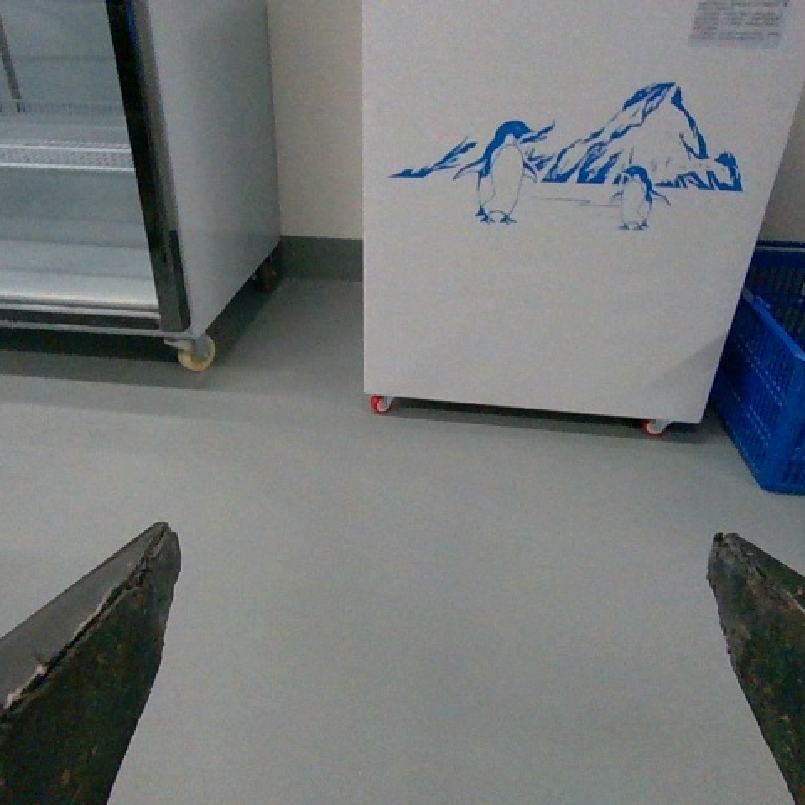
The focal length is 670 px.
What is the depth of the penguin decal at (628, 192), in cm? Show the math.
Real size ≈ 5.8 cm
Opposite edges: (618, 178), (647, 217)
Apparent size = √((647 - 618)² + (217 - 178)²) = 49 px
Depth = focal length · real size / apparent size = 670 · 5.8 / 49 = 79.3 cm
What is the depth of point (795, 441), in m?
0.802
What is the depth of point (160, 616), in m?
0.093
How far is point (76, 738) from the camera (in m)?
0.073
